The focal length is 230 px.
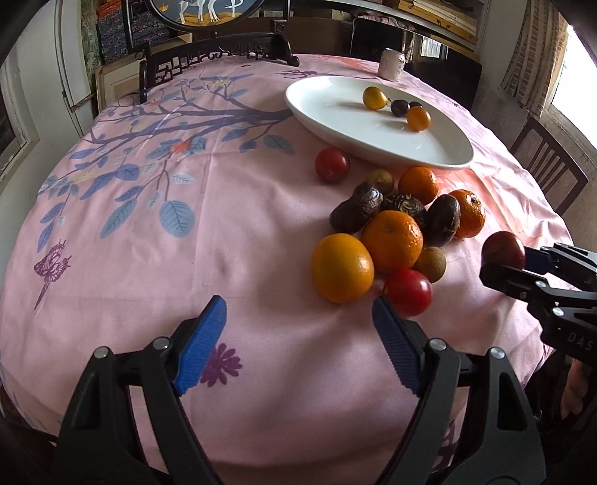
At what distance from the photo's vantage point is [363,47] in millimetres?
874

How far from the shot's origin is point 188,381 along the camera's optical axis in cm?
6.3

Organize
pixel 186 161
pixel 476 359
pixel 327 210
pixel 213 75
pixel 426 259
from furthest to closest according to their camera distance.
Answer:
pixel 213 75 > pixel 186 161 > pixel 327 210 > pixel 426 259 > pixel 476 359

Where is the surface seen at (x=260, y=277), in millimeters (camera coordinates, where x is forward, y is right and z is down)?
(139, -24, 25)

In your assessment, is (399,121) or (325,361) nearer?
(325,361)

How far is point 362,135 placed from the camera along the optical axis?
0.238m

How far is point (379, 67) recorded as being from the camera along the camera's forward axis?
0.458 m

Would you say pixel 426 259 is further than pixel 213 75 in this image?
No

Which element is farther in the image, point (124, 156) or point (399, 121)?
point (399, 121)

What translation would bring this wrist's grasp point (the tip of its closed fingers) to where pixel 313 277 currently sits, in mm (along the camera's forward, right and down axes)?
(-6, 9, -13)

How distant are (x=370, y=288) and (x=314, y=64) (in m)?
0.596

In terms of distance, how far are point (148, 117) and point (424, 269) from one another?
422 millimetres

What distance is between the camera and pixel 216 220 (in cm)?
16.2

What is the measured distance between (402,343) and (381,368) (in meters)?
0.043

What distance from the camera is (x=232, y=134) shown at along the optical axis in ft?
0.765

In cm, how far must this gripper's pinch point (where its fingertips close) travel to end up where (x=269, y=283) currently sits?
2.0

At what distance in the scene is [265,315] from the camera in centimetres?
12.4

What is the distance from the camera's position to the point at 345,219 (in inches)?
5.62

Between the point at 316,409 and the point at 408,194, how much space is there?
162 mm

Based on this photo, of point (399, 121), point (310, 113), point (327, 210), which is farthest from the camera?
point (399, 121)

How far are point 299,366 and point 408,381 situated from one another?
60mm

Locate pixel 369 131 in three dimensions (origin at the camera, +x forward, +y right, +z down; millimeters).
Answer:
(250, 87, -129)

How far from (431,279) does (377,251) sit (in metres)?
0.048

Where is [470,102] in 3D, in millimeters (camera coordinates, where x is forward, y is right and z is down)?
(1048, 1202, -937)

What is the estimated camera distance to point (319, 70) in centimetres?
43.4

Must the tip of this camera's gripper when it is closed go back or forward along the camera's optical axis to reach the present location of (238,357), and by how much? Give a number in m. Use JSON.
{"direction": "back", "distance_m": 0.023}

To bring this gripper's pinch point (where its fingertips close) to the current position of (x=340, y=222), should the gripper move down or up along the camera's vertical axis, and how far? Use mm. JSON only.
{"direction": "up", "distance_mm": 44}
